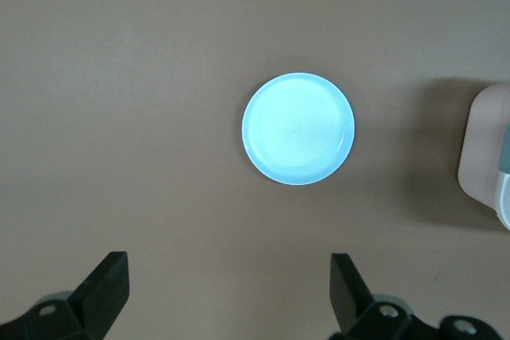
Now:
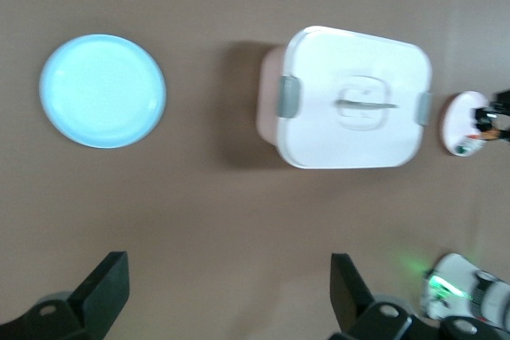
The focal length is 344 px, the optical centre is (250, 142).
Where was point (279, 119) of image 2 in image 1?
[503, 176]
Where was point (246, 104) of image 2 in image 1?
[445, 150]
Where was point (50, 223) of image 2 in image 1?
[232, 249]
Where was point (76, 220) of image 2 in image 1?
[254, 251]
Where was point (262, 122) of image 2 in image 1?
[468, 174]
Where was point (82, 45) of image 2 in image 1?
[281, 83]
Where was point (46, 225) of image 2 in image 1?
[229, 250]
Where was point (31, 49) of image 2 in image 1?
[237, 86]
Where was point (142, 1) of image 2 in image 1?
[341, 38]
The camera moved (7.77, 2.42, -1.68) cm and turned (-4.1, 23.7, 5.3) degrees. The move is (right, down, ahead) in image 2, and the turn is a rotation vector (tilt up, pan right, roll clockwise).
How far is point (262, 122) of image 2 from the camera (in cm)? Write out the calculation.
In image 1: (468, 174)
Lens distortion: small
With the camera's turn undone = (468, 174) rotated by (4.1, -23.7, -5.3) degrees = (303, 135)
Disparity in x = 303 - 262 = 41 px
Pixels from centre = 303 - 250 = 53 px
Depth = (focal length · move right - pixels from centre · move ahead) / disparity = (344 · 7.77 - 53 · (-1.68)) / 41 = (2672.88 - (-89.04)) / 41 = 2761.92 / 41 = 67.4 cm
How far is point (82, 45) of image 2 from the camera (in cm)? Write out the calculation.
In image 1: (281, 83)
Lens distortion: small
With the camera's turn undone = (281, 83) rotated by (4.1, -23.7, -5.3) degrees = (127, 57)
Disparity in x = 127 - 82 = 45 px
Pixels from centre = 127 - 250 = -123 px
Depth = (focal length · move right - pixels from centre · move ahead) / disparity = (344 · 7.77 - (-123) · (-1.68)) / 45 = (2672.88 - 206.64) / 45 = 2466.24 / 45 = 54.8 cm
